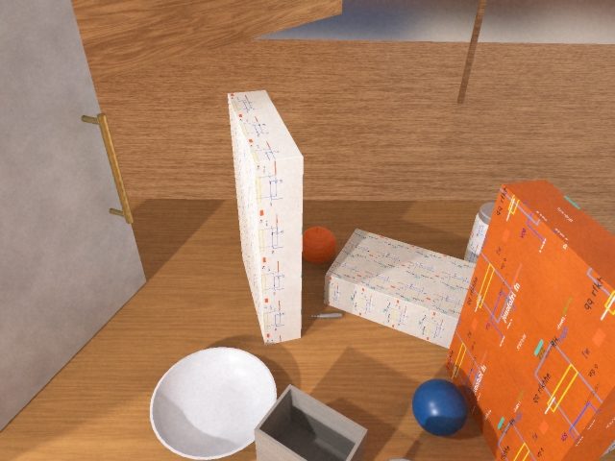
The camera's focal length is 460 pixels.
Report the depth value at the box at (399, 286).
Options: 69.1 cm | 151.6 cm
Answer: 69.1 cm
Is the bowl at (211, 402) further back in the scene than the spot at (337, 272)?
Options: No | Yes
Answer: No
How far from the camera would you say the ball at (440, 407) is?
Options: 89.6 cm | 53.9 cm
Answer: 53.9 cm
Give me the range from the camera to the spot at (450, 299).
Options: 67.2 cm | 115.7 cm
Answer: 67.2 cm
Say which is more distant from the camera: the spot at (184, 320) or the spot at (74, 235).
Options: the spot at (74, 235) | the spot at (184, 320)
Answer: the spot at (184, 320)
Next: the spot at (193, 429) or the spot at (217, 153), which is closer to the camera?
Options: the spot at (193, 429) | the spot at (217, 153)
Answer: the spot at (193, 429)
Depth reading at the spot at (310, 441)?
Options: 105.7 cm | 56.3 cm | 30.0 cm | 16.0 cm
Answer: 56.3 cm
